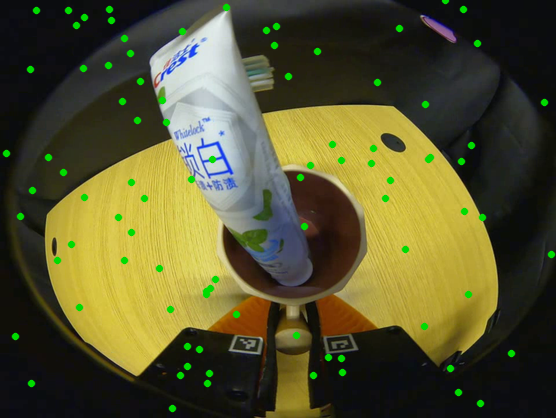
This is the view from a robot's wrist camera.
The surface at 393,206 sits 9.0 inches from the camera.
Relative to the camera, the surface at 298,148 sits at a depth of 10.8 inches.
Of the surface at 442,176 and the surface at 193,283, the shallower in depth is the surface at 193,283.
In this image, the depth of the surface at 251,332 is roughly 2.9 inches.
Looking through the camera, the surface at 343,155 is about 10.5 inches away.
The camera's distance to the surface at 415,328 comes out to 5.8 inches.
